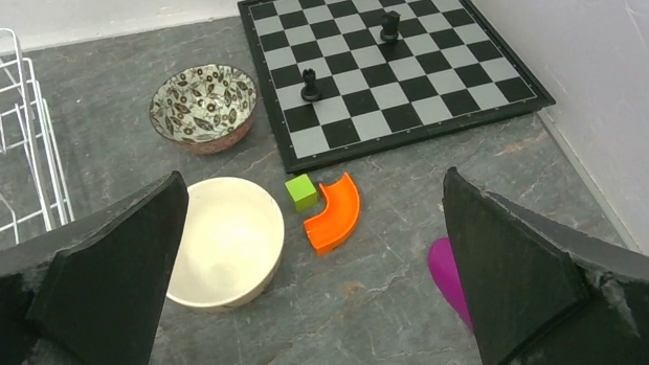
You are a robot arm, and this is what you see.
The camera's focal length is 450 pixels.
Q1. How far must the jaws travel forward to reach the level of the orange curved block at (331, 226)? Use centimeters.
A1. about 12.1 cm

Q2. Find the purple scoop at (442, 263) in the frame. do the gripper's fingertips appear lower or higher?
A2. higher

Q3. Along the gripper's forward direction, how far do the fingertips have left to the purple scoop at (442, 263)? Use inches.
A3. about 3.3 in

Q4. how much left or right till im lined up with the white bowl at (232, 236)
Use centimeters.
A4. left by 8.0 cm

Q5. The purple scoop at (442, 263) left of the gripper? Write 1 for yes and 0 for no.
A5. 0

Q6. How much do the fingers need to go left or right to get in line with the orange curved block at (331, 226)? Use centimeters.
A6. right by 1.4 cm

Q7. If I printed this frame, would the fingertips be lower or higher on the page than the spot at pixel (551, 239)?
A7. higher

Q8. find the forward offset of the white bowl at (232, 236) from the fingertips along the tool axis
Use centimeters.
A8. about 11.2 cm

